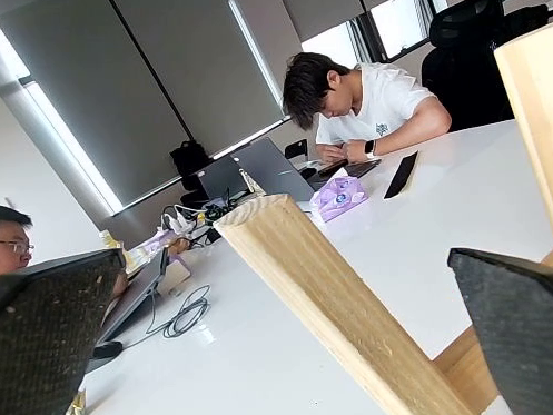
What's the z-distance of the surface at [417, 379] from the camera? Tell me briefly. Answer: Looks like 11.2 centimetres.
Tell me the distance from the camera to the laptop at pixel [272, 169]. Tell me briefly. Answer: It's 100.0 centimetres away.
Tell me the distance from the camera to the office chair at pixel [476, 35]. Tell me briefly. Answer: I'd say 134.5 centimetres.
How far from the camera would you say the surface at [452, 204] is? Tell me briefly. Answer: It's about 56.2 centimetres away.
Please report the distance between the lens and the surface at [265, 396]. Tell me briefly. Answer: Maybe 35.4 centimetres.
Determine whether the surface at [373, 228] is positioned at a distance of less than 100 centimetres from the camera. (Y/N) Answer: Y.
Say the depth of the surface at [424, 368]. Tell me briefly. Answer: I'd say 11.4 centimetres.
